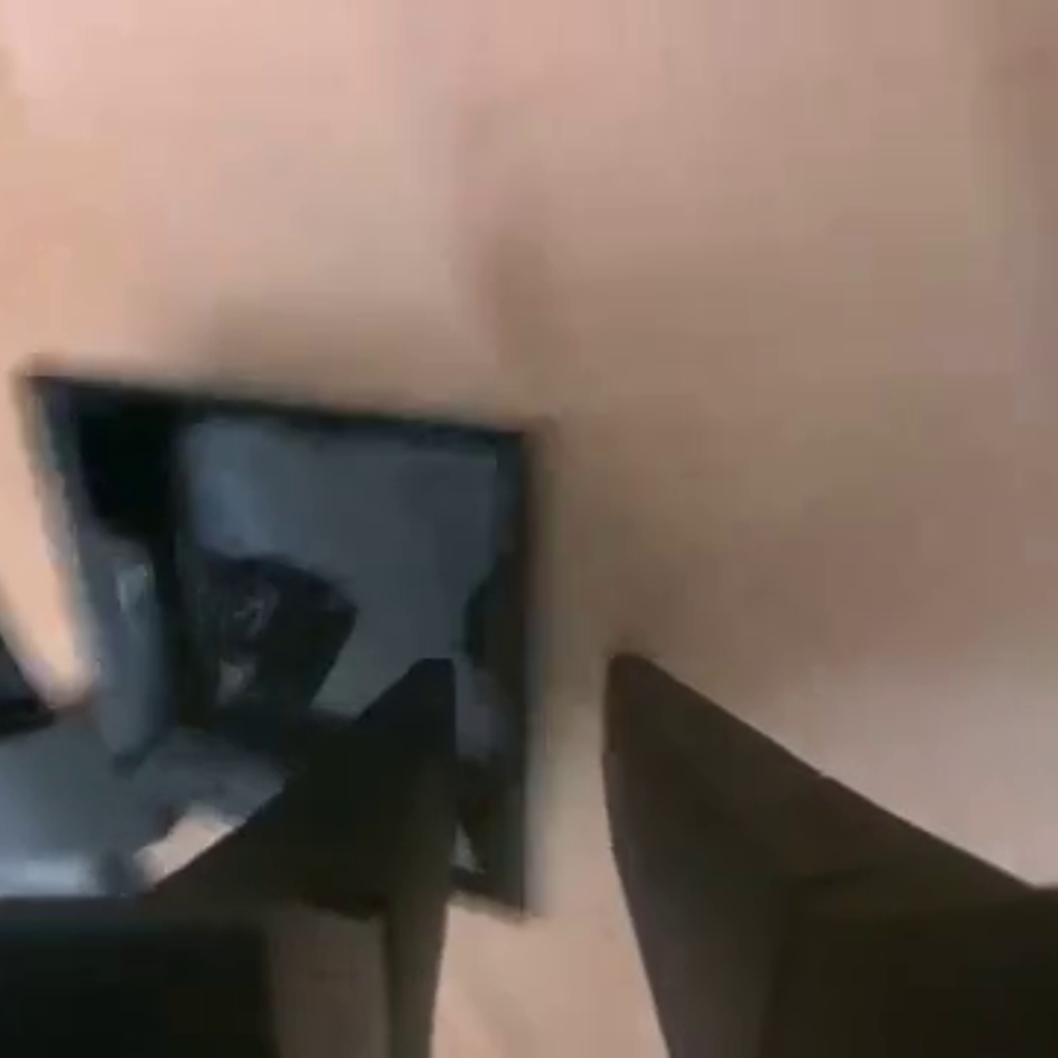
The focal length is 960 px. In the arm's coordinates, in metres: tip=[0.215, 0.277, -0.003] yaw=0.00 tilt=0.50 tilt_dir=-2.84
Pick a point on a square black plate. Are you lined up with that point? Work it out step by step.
Square black plate: pixel (304, 589)
Spot straight below the gripper: (533, 698)
Offset right in the picture ≈ -0.023 m
Offset up in the picture ≈ 0.014 m
Picture right, in the arm's axes = (cos(yaw), sin(yaw)) = (cos(0.00), sin(0.00)) = (1.000, 0.000)
Picture up, in the arm's axes = (-sin(yaw), cos(yaw)) = (0.000, 1.000)
Move = offset right × picture right + offset up × picture up = -0.023 × (1.000, 0.000) + 0.014 × (0.000, 1.000) = (-0.023, 0.014) m
Goal = tip + move = (0.215, 0.277) + (-0.023, 0.014) = (0.192, 0.291) m
Length of the move = √((-0.023)² + 0.014²) = 0.027 m
Lined up (within 0.02 m)? 0.027 ≥ 0.02, so no
